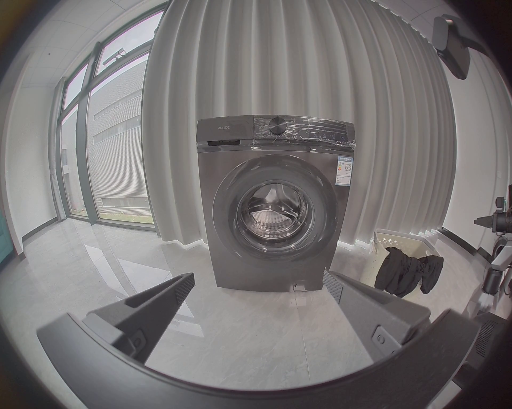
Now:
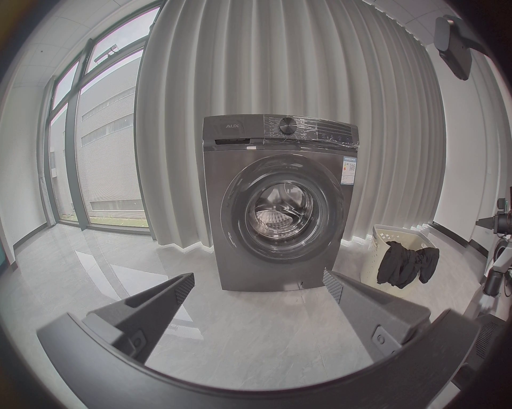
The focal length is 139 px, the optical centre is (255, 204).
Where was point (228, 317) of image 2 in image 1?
[219, 313]
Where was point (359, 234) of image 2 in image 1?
[362, 238]
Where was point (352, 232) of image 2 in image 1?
[355, 235]
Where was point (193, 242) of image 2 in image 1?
[195, 240]
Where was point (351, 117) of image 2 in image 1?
[354, 116]
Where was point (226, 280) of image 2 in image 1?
[220, 278]
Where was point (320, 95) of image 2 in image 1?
[321, 94]
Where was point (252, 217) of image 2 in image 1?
[247, 217]
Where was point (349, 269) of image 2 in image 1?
[349, 274]
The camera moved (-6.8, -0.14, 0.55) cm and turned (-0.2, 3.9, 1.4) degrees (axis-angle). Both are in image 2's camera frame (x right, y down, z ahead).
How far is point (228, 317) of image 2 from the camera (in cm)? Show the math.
Same point in image 1: (219, 313)
Lens distortion: too large to triangulate
Estimated depth ≈ 54.7 cm
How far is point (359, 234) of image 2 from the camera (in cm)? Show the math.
Same point in image 1: (362, 238)
Lens distortion: too large to triangulate
Estimated depth ≈ 110.8 cm
